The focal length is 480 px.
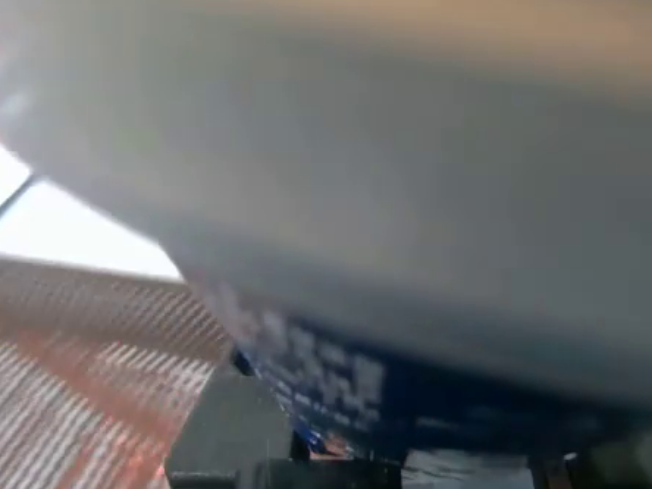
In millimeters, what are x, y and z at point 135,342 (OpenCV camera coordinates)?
(-159, 84, 425)

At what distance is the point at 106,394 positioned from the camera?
397 mm

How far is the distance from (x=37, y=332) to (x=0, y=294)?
0.173ft

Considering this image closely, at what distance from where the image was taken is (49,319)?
1.499ft

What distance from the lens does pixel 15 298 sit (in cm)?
46.0

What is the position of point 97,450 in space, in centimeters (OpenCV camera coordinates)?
(-16.7, 15.2, 36.8)

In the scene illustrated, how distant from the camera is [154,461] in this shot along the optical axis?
353 millimetres

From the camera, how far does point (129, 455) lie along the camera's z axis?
361 millimetres

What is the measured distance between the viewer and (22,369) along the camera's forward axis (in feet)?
1.40

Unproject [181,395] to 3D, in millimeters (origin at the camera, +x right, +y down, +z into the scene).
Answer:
(-110, 118, 383)

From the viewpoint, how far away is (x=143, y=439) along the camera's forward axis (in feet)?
1.20

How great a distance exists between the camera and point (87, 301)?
1.407 ft

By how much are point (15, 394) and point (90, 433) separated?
0.08 meters

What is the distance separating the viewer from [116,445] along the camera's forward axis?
368mm
